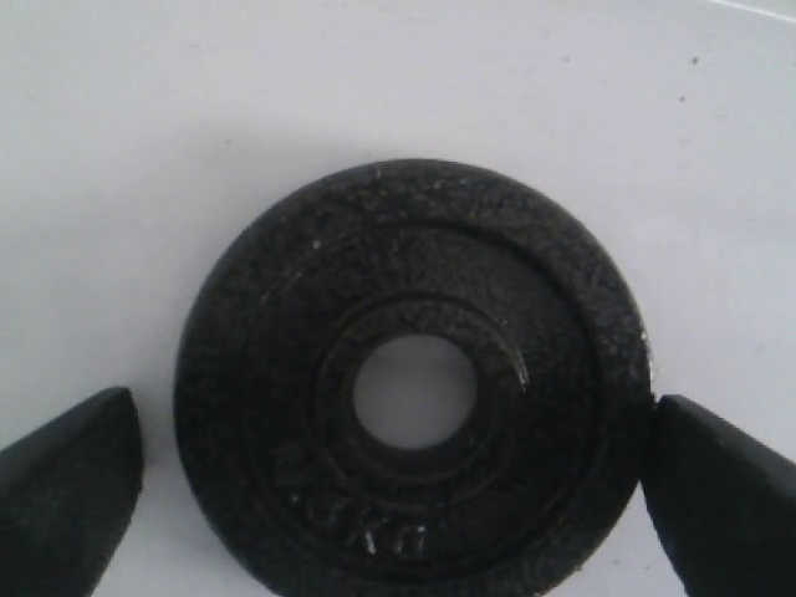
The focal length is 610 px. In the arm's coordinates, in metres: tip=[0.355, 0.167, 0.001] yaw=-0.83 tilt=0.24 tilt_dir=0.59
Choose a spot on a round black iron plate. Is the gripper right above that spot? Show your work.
Round black iron plate: pixel (391, 249)
Where the gripper would land: (393, 433)
Gap right in the picture ≈ -0.002 m
Gap up in the picture ≈ 0.037 m
Picture right, in the arm's axes = (cos(yaw), sin(yaw)) = (cos(-0.83), sin(-0.83)) = (0.675, -0.738)
Picture up, in the arm's axes = (-sin(yaw), cos(yaw)) = (0.738, 0.675)
Move = gap right × picture right + gap up × picture up = -0.002 × (0.675, -0.738) + 0.037 × (0.738, 0.675) = (0.026, 0.026) m
Goal = tip + move = (0.355, 0.167) + (0.026, 0.026) = (0.381, 0.193) m
Distance to move = √(0.026² + 0.026²) = 0.037 m
Lined up (within 0.02 m)? 0.037 ≥ 0.02, so no
